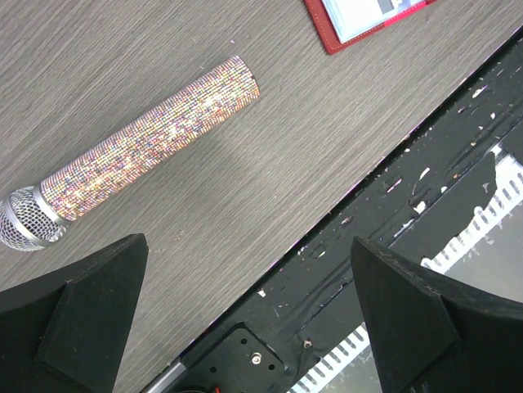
What is the depth gap between the gripper fingertips and the glittery pink-brown microphone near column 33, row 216, along the approach direction only?
A: 74 millimetres
B: 144 millimetres
C: 19 millimetres
D: 38 millimetres
=> A
Compared with the jaws, is the glittery pink-brown microphone on the left or the right?
A: left
B: right
=> A
Question for the scene: gripper goes 400 millimetres ahead in its facing direction — is the white credit card near column 356, row 15 still beyond it?
A: No
B: Yes
=> A
left or right to line up w/ the white credit card near column 356, row 15?
A: right
B: left
=> A
